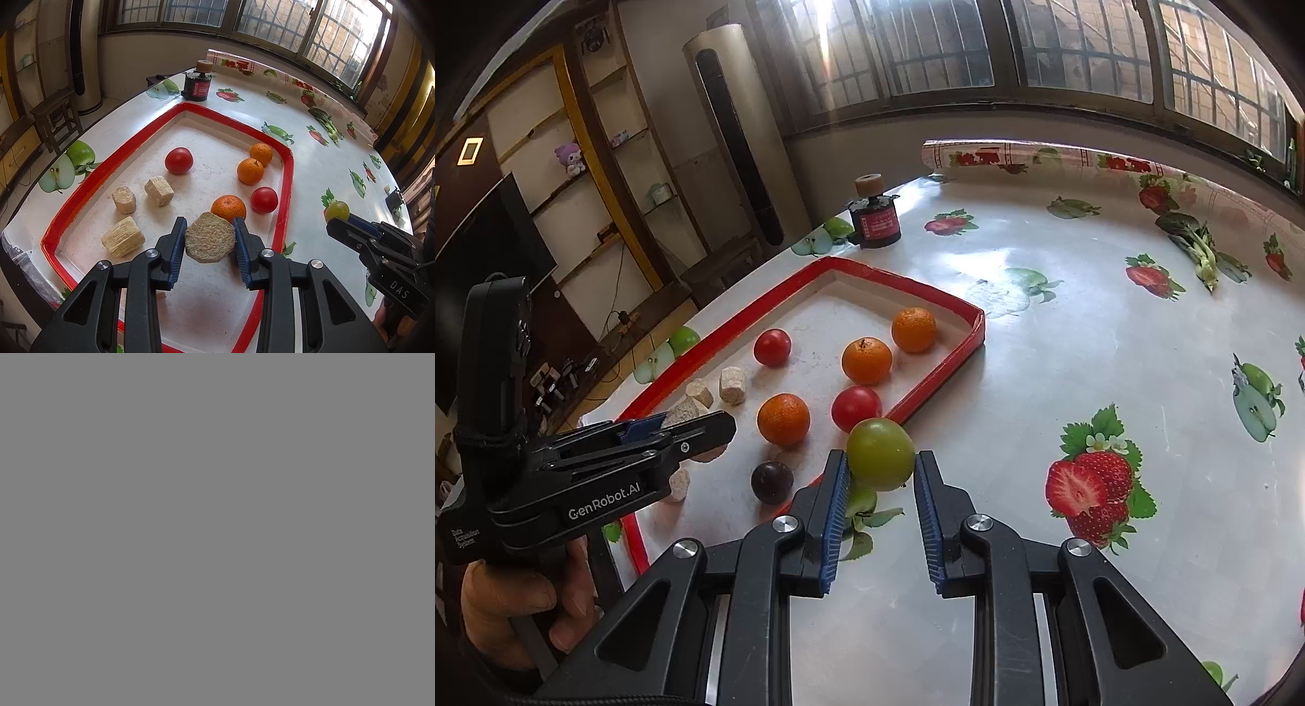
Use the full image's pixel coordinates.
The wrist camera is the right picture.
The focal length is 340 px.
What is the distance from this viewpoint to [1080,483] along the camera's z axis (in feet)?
0.531

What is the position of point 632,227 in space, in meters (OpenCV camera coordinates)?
(-1.411, -0.839, 1.387)

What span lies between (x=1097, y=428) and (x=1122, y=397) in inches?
1.39

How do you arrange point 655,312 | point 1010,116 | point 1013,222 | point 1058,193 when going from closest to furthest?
point 1013,222 → point 1058,193 → point 1010,116 → point 655,312

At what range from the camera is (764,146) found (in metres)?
1.488

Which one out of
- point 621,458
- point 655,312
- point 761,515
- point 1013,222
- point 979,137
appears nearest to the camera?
point 621,458

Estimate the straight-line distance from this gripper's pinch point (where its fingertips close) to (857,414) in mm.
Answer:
77

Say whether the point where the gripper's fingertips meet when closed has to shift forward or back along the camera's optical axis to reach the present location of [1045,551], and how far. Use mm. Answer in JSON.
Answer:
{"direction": "back", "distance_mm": 62}

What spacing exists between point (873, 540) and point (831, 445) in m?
0.072

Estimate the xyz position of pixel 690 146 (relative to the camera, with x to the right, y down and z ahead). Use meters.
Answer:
(-1.131, -1.368, 1.423)

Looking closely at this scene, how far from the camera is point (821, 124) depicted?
1588 millimetres

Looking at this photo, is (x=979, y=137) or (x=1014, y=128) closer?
(x=1014, y=128)

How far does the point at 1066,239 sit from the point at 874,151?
1.503 m

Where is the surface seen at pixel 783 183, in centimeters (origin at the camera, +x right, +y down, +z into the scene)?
(-56.4, -113.1, 169.0)

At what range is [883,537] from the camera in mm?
170

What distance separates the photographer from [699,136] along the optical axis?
4.541ft

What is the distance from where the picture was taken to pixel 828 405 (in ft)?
0.793

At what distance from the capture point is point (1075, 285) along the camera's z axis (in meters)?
0.274

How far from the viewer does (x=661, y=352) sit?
329mm

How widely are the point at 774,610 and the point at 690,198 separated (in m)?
2.185

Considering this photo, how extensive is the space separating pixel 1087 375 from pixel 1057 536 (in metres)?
0.119

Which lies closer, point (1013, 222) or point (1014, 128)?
point (1013, 222)

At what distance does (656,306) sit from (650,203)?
63.1 centimetres

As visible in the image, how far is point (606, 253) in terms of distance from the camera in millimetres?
1370

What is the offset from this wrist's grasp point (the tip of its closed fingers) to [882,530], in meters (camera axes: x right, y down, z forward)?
(0.000, 0.051, 0.044)

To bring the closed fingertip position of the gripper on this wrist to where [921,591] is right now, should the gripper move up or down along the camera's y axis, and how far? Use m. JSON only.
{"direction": "down", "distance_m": 0.075}

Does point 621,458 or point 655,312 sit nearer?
point 621,458
